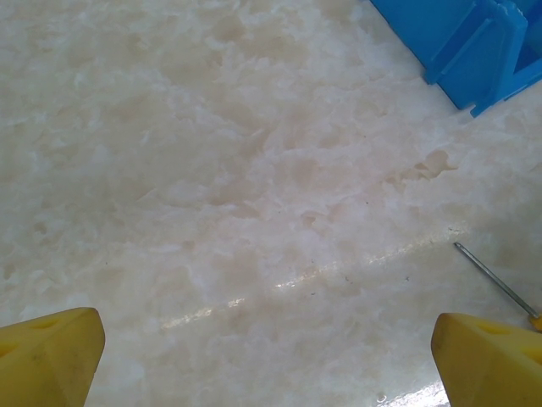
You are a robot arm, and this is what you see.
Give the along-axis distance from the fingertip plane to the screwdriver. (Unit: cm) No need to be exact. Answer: approx. 17 cm
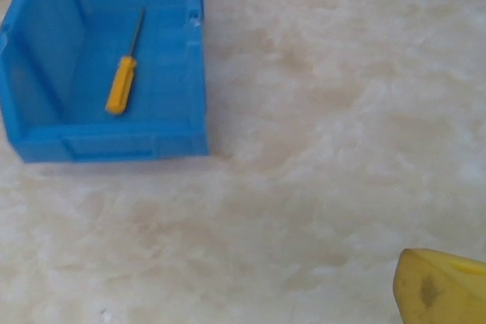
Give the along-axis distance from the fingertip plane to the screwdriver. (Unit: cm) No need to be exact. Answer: approx. 27 cm
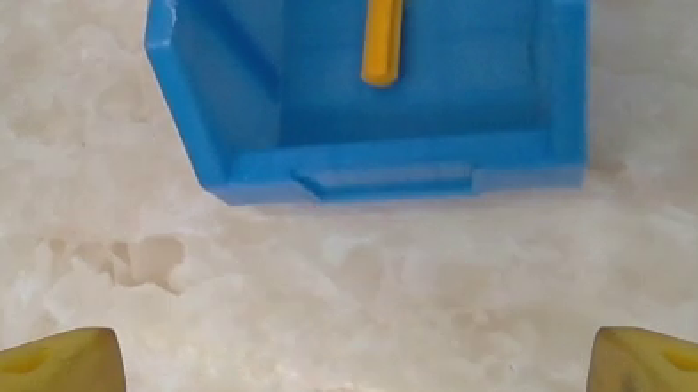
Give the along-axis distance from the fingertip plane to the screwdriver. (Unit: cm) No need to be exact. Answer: approx. 26 cm
